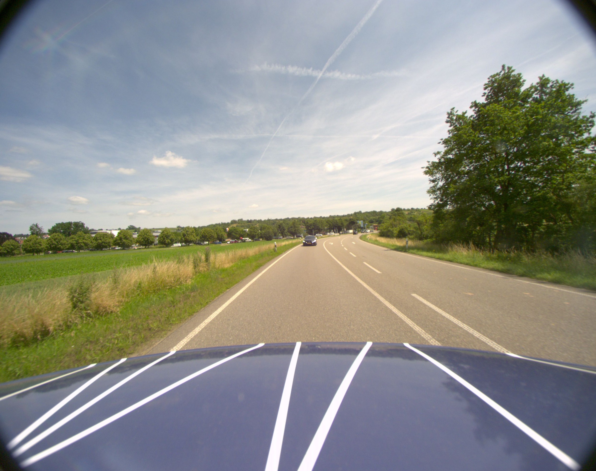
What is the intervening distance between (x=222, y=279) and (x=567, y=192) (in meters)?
21.0

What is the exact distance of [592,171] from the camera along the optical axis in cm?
1295

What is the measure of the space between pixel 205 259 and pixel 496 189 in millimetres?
18821

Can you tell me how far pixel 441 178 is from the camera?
1982cm

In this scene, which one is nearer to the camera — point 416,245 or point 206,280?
point 206,280

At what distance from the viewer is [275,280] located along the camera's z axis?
7.85m

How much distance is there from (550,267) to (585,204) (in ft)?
30.9

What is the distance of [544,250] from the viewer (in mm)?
13454

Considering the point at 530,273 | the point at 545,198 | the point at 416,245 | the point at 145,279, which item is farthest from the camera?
the point at 416,245

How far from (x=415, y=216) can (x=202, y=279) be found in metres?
32.1

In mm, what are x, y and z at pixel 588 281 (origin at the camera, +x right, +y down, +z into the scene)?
(7955, 1186, 5748)

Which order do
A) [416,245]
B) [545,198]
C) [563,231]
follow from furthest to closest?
[416,245] → [545,198] → [563,231]

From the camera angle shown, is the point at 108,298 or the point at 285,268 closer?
the point at 108,298

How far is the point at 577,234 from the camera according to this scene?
11.2m

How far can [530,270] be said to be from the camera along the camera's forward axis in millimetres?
8084

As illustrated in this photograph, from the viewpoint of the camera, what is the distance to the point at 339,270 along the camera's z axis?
31.4 feet

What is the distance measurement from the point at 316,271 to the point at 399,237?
3406cm

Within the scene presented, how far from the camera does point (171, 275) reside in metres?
6.54

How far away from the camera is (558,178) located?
1259 centimetres

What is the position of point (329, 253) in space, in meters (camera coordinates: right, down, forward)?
(2.61, 1.32, 17.95)

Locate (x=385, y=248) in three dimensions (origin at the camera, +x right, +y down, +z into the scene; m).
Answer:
(8.68, 1.08, 21.19)

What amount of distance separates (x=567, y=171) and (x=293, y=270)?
53.8ft
